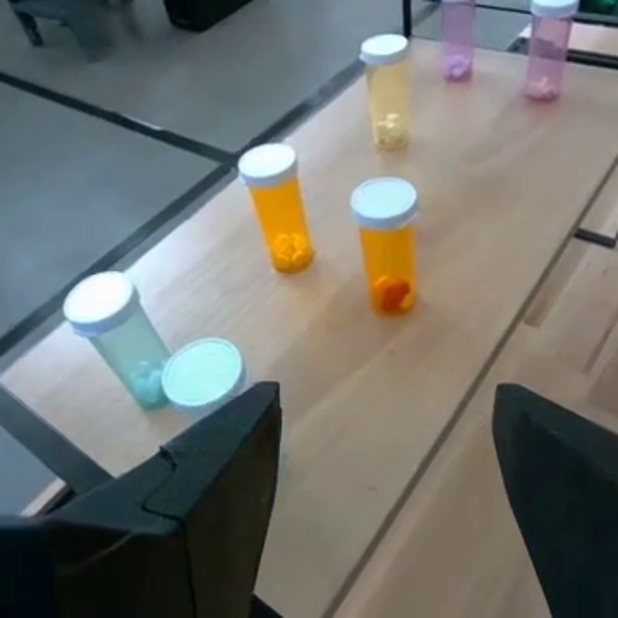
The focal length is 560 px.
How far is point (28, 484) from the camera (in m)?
1.340
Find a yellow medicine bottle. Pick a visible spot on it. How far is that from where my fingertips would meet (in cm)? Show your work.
Where the fingertips would meet: pixel (398, 410), depth: about 11.0 cm
Yellow medicine bottle: pixel (268, 162), depth: about 24.9 cm
Forward = object depth - fingertip depth = 24.9 - 11.0 = 13.9 cm
Right of the fingertips: about -4.5 cm
Down from the fingertips: about -8.7 cm
Total distance = sqrt(forward^2 + right^2 + down^2) = sqrt(13.9^2 + (-4.5)^2 + (-8.7)^2) = 17.0 cm
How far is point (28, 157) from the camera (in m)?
2.338
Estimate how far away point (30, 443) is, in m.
0.200
